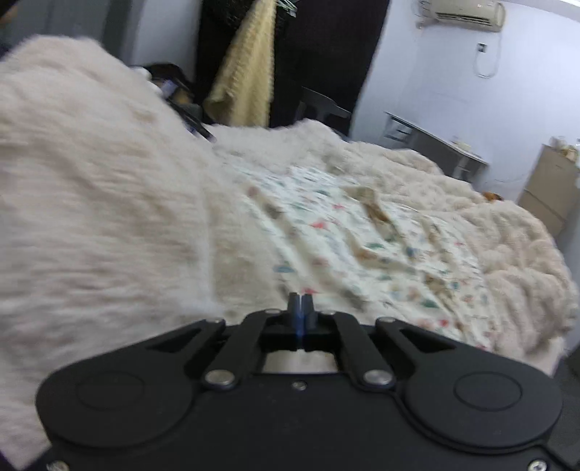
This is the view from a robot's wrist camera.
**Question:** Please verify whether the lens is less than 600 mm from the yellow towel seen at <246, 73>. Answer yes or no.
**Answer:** No

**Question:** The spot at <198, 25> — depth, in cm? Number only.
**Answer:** 148.8

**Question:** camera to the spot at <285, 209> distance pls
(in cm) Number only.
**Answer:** 29.4

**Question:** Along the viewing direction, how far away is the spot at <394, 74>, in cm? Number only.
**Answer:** 236.6

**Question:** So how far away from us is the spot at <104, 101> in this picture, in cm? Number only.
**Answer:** 10.2

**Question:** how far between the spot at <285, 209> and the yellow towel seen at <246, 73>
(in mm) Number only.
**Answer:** 1450

